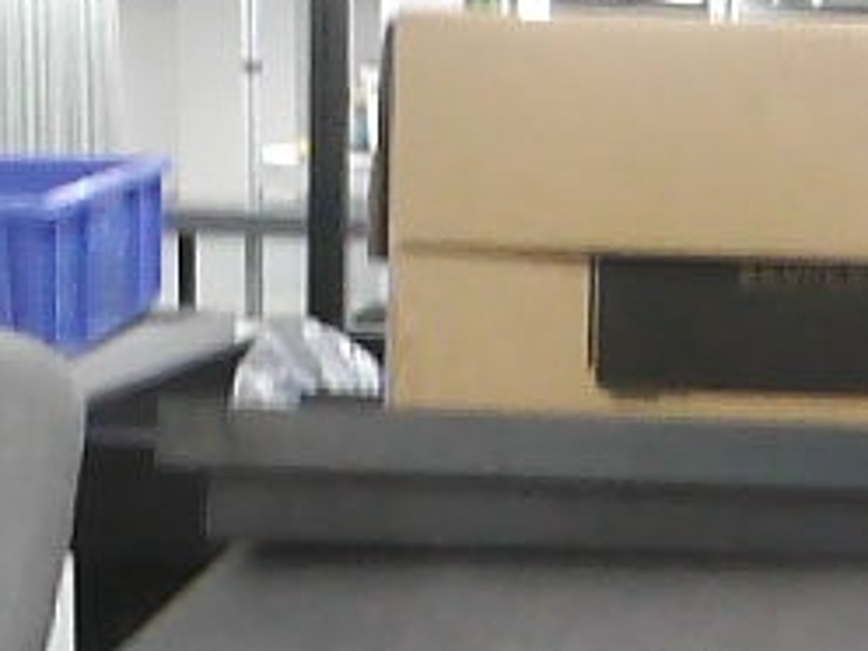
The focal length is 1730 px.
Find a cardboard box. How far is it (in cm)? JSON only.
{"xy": [810, 222], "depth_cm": 92.8}
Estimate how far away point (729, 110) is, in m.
0.927
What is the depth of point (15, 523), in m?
1.150
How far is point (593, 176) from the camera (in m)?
0.931
